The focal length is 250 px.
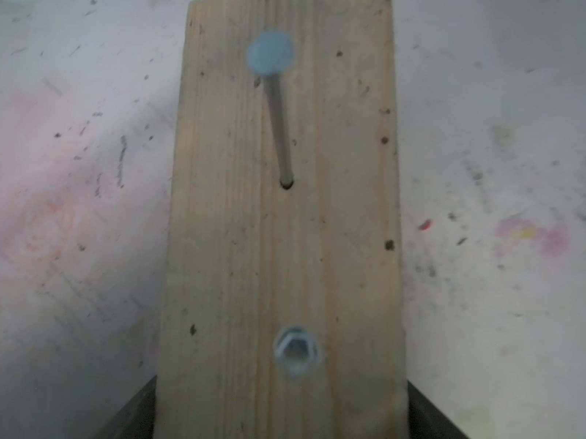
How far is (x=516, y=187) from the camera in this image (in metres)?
0.12

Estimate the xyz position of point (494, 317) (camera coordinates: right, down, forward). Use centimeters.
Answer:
(8.7, 4.0, 11.2)

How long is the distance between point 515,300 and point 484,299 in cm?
1.3

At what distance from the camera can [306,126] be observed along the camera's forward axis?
0.09m

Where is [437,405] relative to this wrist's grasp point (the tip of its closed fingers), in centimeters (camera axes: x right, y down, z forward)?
(6.8, 1.8, 1.4)

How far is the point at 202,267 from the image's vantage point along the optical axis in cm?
7.8

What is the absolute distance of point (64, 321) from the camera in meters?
0.11

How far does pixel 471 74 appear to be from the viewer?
0.13 metres

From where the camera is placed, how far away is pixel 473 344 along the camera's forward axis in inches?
4.32

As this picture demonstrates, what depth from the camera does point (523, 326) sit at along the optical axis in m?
0.11

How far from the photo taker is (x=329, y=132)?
3.44 inches

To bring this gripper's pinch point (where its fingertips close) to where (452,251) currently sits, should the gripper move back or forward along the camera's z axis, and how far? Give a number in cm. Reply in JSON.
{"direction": "forward", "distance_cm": 2.6}

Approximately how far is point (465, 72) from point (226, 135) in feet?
0.41

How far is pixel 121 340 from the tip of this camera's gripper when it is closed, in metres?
0.08

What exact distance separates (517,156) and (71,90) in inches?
9.46

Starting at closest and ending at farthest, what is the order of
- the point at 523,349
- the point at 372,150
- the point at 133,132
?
1. the point at 372,150
2. the point at 523,349
3. the point at 133,132

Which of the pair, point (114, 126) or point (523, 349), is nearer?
point (523, 349)

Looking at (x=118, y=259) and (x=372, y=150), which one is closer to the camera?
(x=372, y=150)

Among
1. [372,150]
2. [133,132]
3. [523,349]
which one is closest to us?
[372,150]

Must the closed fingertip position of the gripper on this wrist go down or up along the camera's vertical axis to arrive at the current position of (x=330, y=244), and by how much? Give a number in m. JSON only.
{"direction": "up", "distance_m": 0.049}

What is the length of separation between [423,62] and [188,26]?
11.4cm

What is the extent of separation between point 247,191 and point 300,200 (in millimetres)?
18

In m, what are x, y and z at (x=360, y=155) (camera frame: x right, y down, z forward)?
(0.022, -0.020, 0.085)

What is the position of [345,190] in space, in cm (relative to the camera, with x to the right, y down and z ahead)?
(1.7, -0.9, 8.2)

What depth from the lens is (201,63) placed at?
9.6cm

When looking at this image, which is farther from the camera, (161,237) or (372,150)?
(161,237)

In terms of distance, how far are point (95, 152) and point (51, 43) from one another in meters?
0.08
